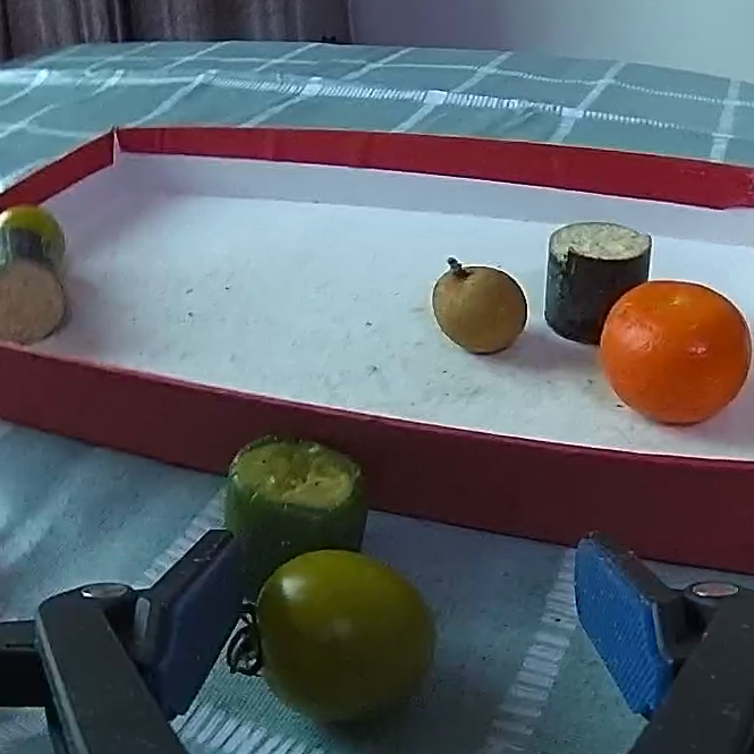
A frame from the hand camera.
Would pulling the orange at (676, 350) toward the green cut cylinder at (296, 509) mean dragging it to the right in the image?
no
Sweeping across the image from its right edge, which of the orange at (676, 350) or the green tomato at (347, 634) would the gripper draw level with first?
the orange
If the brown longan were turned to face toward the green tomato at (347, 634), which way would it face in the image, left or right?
left
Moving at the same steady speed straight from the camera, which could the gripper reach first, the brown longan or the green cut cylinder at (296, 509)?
the green cut cylinder
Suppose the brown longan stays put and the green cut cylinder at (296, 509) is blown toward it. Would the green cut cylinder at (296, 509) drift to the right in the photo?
yes
